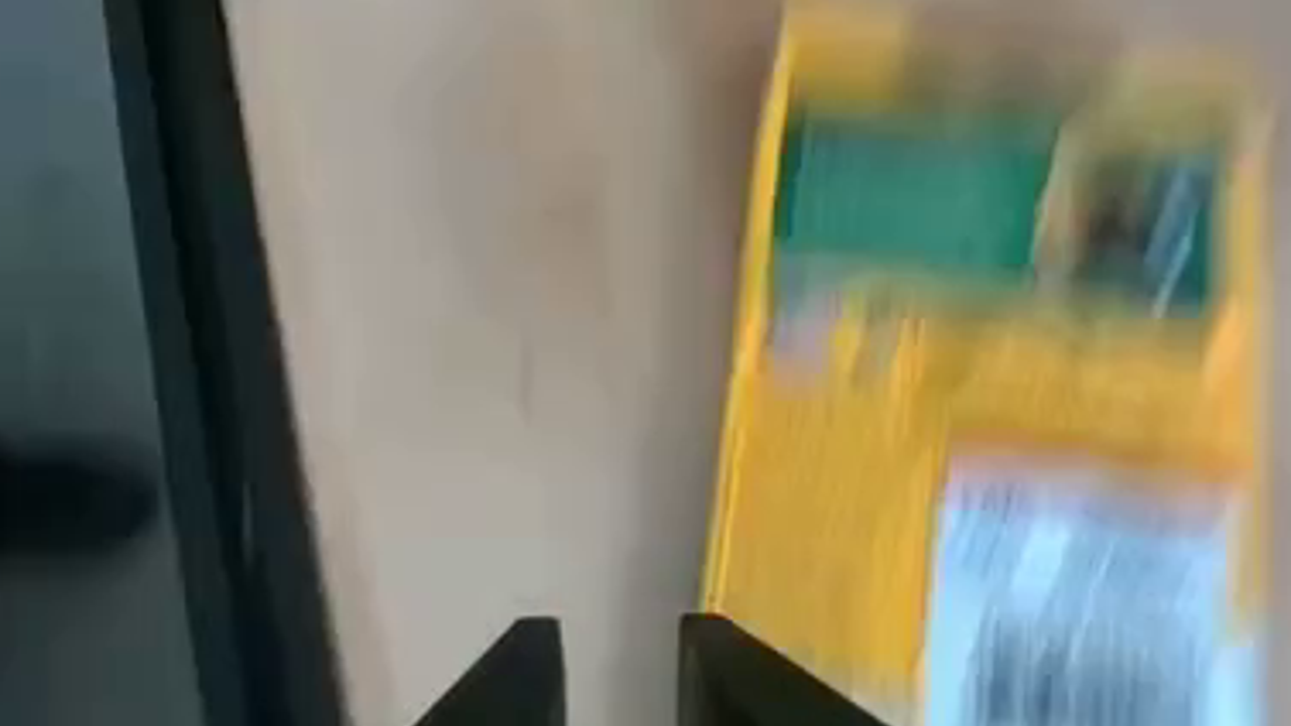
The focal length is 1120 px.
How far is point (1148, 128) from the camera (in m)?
0.17
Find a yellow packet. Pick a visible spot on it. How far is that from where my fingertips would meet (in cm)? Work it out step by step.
Where the fingertips would meet: at (650, 688), depth ≈ 10.9 cm
Yellow packet: at (1005, 395), depth ≈ 15.8 cm
Ahead = object depth − fingertip depth = 15.8 − 10.9 = 4.9 cm
Right of the fingertips ≈ 5.5 cm
Down from the fingertips ≈ -3.3 cm
Straight-line distance = √(ahead² + right² + down²) = √(4.9² + 5.5² + (-3.3)²) = 8.1 cm
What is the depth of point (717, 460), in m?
0.16
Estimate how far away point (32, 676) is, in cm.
16.0
